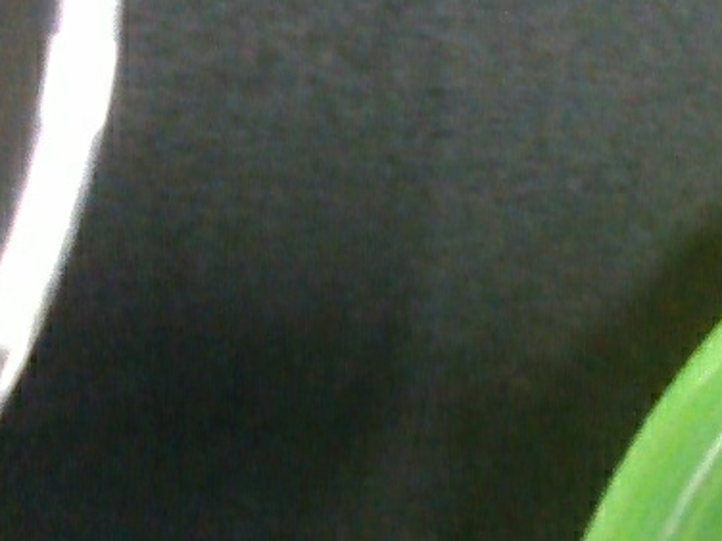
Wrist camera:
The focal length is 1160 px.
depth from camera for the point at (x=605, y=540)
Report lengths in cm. 13.3 cm
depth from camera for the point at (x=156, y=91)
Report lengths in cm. 15.8 cm
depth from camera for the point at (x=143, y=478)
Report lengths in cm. 15.7 cm
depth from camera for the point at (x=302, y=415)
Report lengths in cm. 15.5 cm
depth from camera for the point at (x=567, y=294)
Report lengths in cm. 15.3 cm
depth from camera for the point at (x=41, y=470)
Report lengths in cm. 15.8 cm
